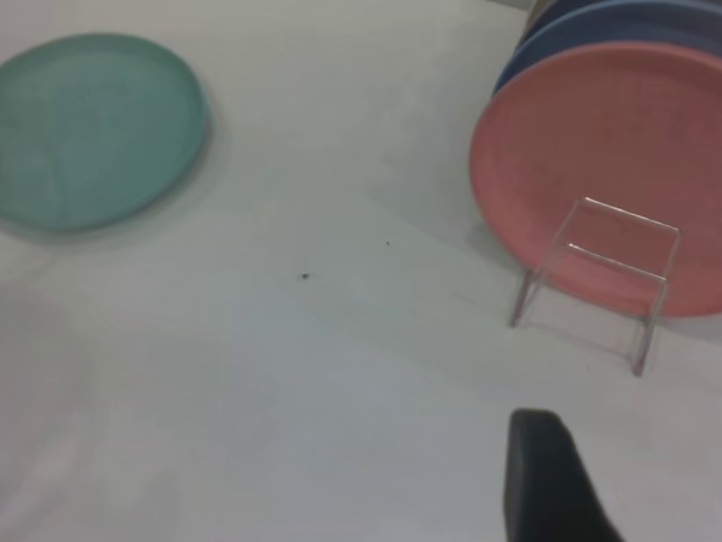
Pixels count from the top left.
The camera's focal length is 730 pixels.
The real-world distance between the surface at (156, 503) and the surface at (207, 126) is approximately 0.314 metres.
The surface at (199, 72) appears at a camera distance of 0.650 metres.
Comparing how far the surface at (570, 408) and the surface at (720, 139) are from the camera, the farther is the surface at (570, 408).
The surface at (207, 126) and the surface at (503, 164) differ in depth, and the closer of them is the surface at (503, 164).
The scene depth at the surface at (156, 503) is 0.446 metres.
The surface at (103, 93) has a depth from the camera of 0.632 metres.
